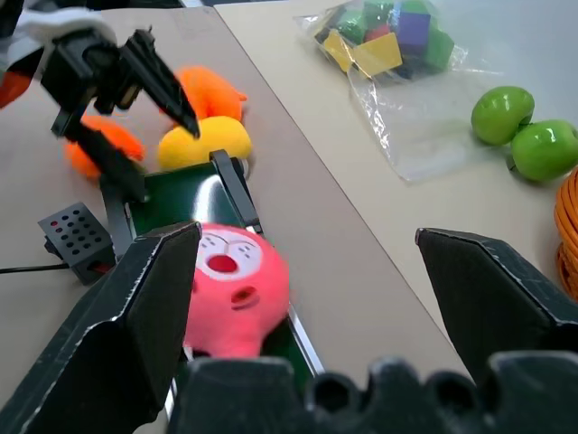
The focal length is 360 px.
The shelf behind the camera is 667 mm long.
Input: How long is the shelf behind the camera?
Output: The shelf behind the camera is 667 mm long.
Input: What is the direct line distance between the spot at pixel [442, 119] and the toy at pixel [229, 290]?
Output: 421 mm
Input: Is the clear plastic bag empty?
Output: No, it has colored blocks in it.
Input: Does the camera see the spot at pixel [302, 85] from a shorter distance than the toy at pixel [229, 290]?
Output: no
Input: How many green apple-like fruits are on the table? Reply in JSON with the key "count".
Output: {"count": 2}
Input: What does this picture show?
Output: A robot gripper's view of a table with a pink soft toy in a green tray, orange and yellow soft items behind it, another black gripper, a clear bag of colored blocks and two green fruits.
